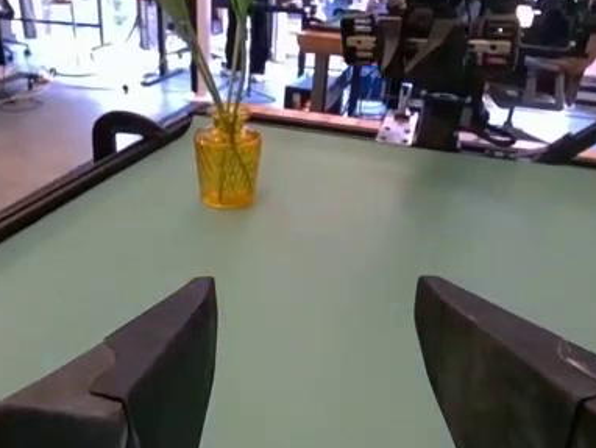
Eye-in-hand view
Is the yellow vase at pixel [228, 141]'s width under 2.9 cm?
No.
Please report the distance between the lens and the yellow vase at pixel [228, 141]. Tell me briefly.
Looks like 51.2 cm.
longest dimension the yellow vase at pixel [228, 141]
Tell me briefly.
Probably 9.4 cm.
